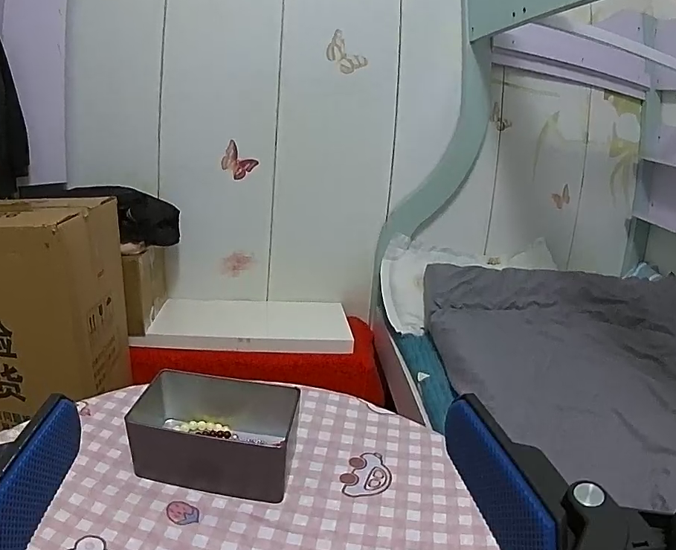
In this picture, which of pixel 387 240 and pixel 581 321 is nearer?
pixel 581 321

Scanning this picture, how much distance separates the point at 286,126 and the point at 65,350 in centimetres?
98.0

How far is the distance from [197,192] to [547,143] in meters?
1.292

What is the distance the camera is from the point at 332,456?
0.435 metres

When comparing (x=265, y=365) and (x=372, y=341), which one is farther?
(x=372, y=341)

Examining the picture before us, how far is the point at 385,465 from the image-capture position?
43.0 cm

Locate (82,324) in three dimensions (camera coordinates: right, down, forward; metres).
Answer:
(-0.549, 0.110, 0.889)

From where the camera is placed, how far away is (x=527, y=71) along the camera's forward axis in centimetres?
147.0

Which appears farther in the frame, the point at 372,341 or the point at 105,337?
the point at 372,341

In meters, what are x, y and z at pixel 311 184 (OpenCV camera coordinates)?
(-0.086, -0.301, 1.528)

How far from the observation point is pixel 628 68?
1461 mm

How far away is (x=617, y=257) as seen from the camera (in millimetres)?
1736

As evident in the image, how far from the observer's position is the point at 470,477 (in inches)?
3.99

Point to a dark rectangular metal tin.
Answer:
(215,432)

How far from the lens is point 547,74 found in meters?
1.475

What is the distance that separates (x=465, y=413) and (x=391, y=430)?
40.4 cm

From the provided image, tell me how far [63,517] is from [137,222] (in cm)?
104.7

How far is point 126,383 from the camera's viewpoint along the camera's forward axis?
1.180 metres
